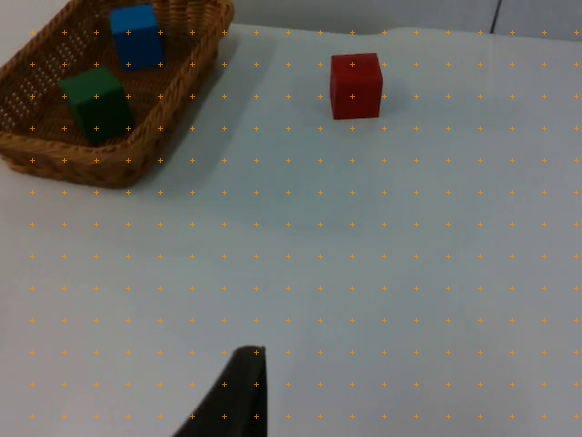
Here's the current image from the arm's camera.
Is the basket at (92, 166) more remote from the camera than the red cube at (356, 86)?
No
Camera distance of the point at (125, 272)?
48.1 centimeters
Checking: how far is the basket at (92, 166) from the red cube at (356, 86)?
27.1 centimeters
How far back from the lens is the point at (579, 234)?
49.4 centimeters
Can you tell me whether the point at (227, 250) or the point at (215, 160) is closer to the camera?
The point at (227, 250)
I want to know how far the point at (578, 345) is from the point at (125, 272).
36.9 centimeters
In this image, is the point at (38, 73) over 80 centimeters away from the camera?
No
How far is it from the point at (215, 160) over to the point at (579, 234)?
34.8 centimeters
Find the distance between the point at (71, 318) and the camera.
45.3 centimeters
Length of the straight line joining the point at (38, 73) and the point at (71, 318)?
30.0 centimeters
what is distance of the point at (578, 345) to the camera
42.5 centimeters
